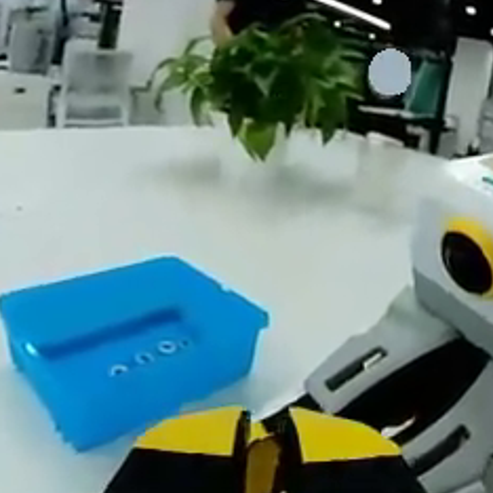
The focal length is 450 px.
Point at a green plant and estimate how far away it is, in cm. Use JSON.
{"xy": [291, 76], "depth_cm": 75.0}
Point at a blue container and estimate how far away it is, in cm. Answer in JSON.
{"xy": [127, 344], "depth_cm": 32.7}
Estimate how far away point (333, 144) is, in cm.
156.2
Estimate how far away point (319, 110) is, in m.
0.794
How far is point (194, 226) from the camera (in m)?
0.605
